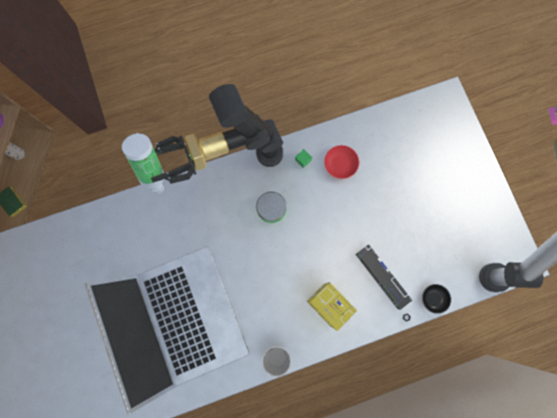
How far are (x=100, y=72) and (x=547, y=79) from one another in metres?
2.112

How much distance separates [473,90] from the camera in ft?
7.153

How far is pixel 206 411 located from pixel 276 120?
1294mm

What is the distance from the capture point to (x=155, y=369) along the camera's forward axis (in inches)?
46.76

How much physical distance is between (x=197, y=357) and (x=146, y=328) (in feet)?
0.501

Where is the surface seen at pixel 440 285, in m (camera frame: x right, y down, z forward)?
(0.438, 0.206, 1.261)

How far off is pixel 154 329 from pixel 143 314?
50 mm

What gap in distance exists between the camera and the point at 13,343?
1.269m

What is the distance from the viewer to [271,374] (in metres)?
1.172

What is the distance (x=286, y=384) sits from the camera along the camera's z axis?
6.409 feet

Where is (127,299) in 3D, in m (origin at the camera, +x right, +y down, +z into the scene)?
(-0.386, 0.231, 1.209)

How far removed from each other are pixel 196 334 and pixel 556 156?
0.952 m

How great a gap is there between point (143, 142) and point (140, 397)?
1.939ft

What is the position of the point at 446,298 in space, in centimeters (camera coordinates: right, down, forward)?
(45.4, 24.2, 126.6)

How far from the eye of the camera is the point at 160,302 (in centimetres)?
127.2

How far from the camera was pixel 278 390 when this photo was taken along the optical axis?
1.950 m

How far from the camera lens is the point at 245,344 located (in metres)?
1.250

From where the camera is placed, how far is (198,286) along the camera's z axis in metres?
1.279
